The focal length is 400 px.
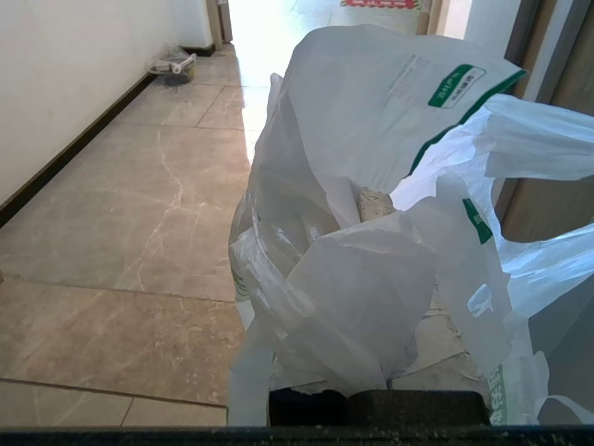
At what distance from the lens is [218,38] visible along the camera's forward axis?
229.4cm

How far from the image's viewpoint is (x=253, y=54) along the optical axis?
2262 mm

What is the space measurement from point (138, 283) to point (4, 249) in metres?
0.433

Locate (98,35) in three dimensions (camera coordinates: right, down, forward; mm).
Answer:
(-772, -729, 1592)

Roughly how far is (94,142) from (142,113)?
0.268m

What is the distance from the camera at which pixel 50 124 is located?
138.9 centimetres

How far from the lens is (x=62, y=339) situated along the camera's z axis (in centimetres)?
92.6

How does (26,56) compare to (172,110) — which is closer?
(26,56)

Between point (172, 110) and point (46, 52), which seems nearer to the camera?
point (46, 52)

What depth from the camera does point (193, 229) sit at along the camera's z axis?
1192 mm

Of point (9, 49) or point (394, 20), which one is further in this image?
point (394, 20)

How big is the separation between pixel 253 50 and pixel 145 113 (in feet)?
2.864

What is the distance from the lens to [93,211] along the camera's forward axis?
1.263m

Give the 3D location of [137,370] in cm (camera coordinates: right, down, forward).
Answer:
(-33.8, 31.3, 86.4)

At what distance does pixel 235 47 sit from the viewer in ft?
7.715

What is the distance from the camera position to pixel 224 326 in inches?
36.88

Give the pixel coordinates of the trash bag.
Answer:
[367, 185]

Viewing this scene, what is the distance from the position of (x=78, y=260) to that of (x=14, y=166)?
418 millimetres
